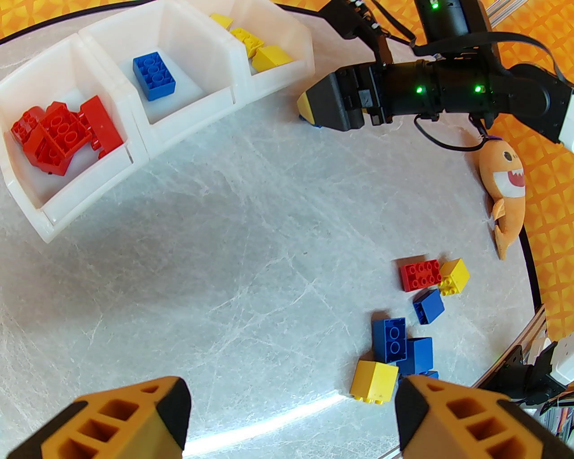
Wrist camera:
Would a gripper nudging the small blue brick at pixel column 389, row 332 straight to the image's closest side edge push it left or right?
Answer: right
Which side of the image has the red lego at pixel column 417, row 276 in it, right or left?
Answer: right
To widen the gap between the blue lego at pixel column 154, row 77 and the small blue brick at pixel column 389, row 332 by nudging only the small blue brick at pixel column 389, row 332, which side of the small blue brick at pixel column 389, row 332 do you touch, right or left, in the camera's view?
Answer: left
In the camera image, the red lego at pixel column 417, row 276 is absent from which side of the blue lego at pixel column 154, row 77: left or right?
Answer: left
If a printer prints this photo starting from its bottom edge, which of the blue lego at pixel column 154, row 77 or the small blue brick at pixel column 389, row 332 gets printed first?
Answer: the small blue brick
